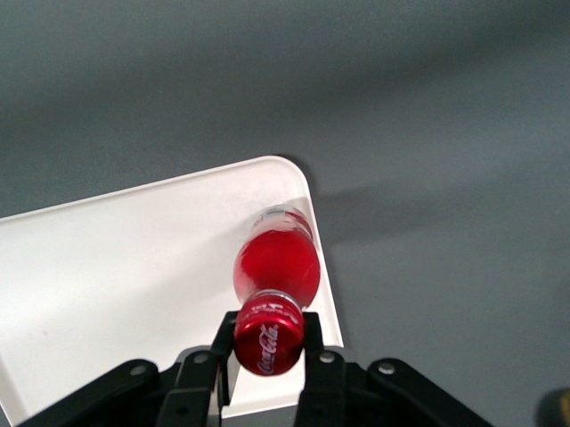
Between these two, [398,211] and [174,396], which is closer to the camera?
[174,396]

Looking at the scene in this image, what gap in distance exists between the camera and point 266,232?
7.54 inches

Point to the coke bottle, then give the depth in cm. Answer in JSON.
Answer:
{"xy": [276, 267], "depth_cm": 16.5}

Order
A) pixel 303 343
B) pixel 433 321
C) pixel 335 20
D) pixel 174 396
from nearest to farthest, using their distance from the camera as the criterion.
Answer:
pixel 174 396, pixel 303 343, pixel 335 20, pixel 433 321

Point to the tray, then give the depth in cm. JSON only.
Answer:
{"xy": [116, 267], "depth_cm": 33.9}

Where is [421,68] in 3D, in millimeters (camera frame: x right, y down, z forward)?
(116, -129, 300)

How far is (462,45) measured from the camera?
296 millimetres

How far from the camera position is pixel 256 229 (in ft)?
0.71

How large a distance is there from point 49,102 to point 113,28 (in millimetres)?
89

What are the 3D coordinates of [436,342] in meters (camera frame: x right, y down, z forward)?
(0.157, 0.137, 0.363)

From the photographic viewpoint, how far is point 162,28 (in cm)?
29.1

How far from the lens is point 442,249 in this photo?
1.112 feet

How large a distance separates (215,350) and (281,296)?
0.03 metres

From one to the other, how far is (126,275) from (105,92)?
17.4 centimetres

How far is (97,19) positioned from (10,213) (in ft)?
0.65

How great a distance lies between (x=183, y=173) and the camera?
319 mm

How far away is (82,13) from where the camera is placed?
28.7cm

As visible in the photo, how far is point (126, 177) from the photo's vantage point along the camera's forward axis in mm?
320

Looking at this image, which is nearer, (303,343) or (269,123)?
(303,343)
